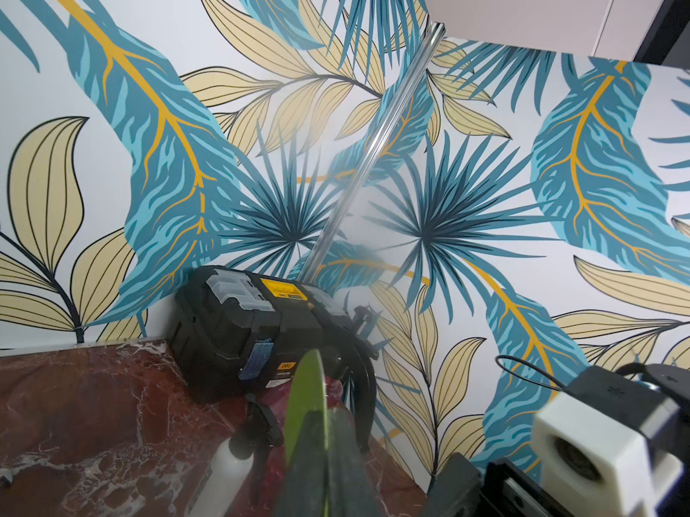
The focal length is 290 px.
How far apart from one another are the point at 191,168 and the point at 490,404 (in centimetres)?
77.6

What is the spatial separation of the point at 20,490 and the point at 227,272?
1.247ft

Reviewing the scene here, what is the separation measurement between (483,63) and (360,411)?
832mm

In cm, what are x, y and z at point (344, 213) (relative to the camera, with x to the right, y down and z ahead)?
(-0.5, -13.2, 90.9)

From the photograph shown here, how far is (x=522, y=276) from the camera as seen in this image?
0.676 meters

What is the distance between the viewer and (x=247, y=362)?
512mm

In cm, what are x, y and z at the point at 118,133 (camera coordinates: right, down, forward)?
(-33.2, -17.1, 39.8)

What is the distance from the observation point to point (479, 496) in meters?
0.192

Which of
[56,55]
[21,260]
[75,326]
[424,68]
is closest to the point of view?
[56,55]

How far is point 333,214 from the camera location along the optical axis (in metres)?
0.906

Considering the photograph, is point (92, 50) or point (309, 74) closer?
point (92, 50)

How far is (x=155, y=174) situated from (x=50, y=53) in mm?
178

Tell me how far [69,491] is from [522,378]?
770mm

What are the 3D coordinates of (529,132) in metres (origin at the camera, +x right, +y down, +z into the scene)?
(0.423, -0.274, 0.704)

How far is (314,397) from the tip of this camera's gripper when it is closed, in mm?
8

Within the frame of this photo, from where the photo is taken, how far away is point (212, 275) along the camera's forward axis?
0.543m

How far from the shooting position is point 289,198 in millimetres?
740

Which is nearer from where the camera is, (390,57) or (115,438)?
(115,438)

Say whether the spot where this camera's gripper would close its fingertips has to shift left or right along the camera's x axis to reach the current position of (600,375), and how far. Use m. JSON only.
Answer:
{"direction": "right", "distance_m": 0.129}

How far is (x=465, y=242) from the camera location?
73.9 centimetres

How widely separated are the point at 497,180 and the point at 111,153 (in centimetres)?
77.7

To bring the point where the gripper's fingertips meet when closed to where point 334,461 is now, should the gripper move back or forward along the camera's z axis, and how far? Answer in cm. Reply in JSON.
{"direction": "back", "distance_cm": 2.4}

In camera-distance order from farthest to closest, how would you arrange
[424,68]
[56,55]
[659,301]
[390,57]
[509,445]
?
[424,68], [390,57], [509,445], [659,301], [56,55]

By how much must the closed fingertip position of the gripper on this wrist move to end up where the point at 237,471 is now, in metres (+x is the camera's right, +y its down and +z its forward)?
(-0.121, 0.186, 0.240)

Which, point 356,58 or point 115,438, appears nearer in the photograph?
point 115,438

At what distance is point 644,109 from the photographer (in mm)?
616

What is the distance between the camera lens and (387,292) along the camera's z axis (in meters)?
0.817
